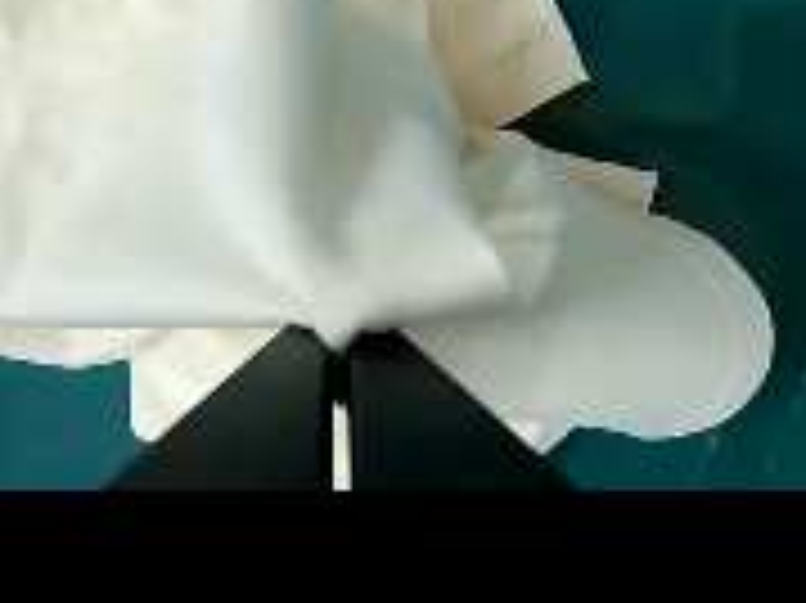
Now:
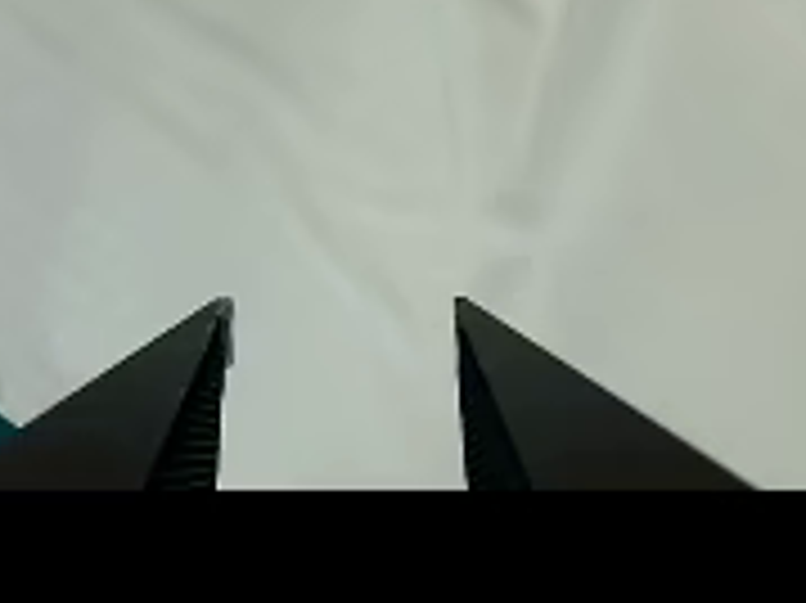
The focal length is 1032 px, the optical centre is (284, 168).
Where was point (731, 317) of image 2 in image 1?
out of view
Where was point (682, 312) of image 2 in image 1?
out of view
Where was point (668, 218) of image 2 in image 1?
out of view
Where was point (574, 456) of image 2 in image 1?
on the gripper
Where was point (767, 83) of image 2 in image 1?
out of view
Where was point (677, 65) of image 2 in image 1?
out of view
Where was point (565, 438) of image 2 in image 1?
on the gripper
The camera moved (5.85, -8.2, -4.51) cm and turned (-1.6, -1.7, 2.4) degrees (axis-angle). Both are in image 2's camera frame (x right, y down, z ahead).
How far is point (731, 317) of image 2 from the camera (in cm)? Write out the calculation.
Match in image 1: out of view, so can't triangulate
Estimated depth ≈ 32.9 cm
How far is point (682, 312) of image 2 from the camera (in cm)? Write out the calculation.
Match in image 1: out of view, so can't triangulate
Estimated depth ≈ 33.5 cm
